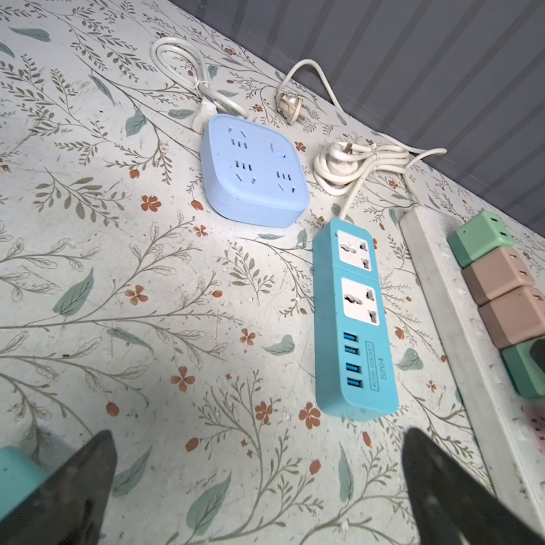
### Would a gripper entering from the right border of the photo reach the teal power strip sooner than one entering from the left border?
yes

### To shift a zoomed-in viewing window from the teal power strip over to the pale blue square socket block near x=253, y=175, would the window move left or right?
left

